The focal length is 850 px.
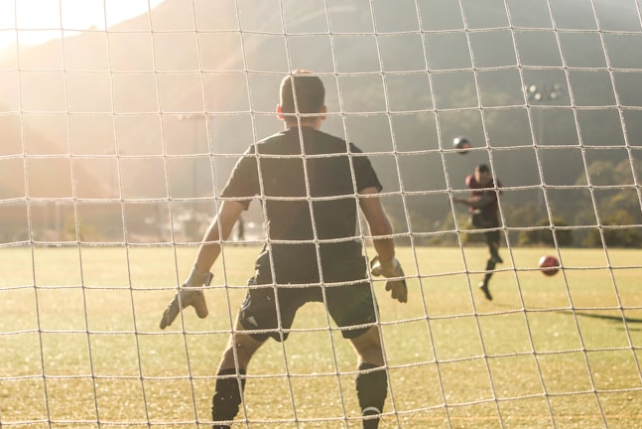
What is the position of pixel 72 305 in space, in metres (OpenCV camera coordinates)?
(-3.71, 1.36, 12.47)

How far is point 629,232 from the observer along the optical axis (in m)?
39.4

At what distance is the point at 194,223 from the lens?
55.6 meters

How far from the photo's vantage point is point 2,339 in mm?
8754

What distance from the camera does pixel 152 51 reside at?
12.8 ft

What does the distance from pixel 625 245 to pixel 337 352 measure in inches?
1370

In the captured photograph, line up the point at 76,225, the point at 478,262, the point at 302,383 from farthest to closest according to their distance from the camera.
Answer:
the point at 478,262 → the point at 302,383 → the point at 76,225

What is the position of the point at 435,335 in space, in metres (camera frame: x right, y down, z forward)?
(1.20, 1.28, 9.09)

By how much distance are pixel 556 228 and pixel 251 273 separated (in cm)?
1447

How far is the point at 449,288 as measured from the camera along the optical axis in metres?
15.1

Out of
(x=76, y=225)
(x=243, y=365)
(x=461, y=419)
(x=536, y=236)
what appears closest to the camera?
(x=76, y=225)

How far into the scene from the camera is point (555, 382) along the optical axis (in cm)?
648

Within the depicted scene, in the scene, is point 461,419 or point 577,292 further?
point 577,292

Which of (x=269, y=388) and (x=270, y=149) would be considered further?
(x=269, y=388)

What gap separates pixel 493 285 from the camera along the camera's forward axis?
49.8 ft

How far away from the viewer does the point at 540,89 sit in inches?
1806

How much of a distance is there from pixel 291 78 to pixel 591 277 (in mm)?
15481

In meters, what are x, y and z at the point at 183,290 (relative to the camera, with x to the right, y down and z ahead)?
(-0.65, 0.36, 3.99)

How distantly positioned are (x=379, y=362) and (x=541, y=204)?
63051mm

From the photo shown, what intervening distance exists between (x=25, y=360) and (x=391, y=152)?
5040 mm

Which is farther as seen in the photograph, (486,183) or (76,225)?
(486,183)

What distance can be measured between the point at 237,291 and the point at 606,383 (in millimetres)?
9441

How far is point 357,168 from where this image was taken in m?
4.25
